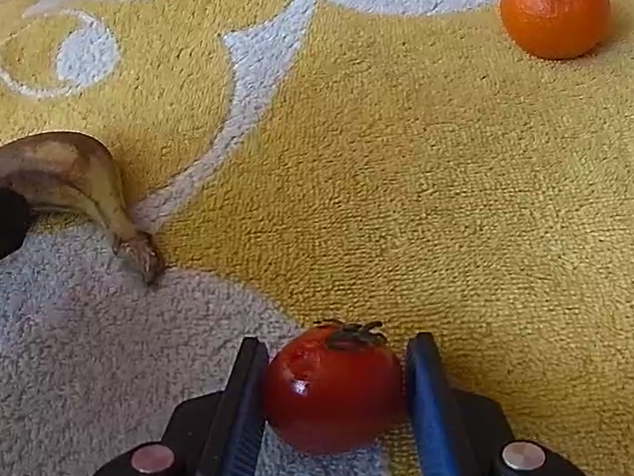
Q1. Would you mind estimating how wide the tomato at column 333, row 383 is? Roughly is fine.
A1. From the image, the width of the tomato at column 333, row 383 is estimated at 3 centimetres.

Q2. Which is the closer of the two, the tomato at column 333, row 383 or the banana at column 58, row 172?
A2. Between the tomato at column 333, row 383 and the banana at column 58, row 172, the one closer to the camera is the tomato.

